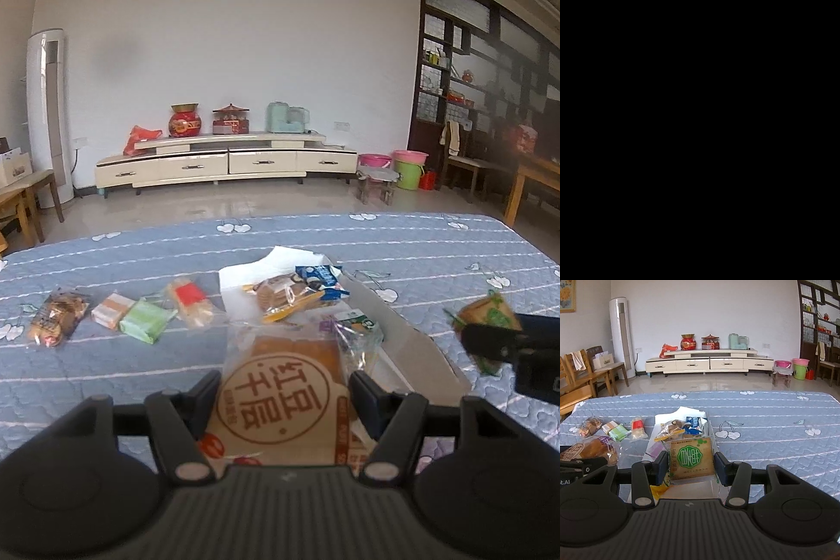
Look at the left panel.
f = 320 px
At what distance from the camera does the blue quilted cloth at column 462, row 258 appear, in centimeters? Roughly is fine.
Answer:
55
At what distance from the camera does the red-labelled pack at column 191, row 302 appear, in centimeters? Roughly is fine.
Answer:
37
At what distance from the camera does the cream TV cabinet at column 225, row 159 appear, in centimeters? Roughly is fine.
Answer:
247
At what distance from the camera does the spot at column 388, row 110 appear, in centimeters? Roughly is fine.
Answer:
261
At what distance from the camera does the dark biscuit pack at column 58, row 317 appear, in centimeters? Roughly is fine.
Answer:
32
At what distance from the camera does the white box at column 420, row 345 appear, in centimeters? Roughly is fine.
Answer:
28
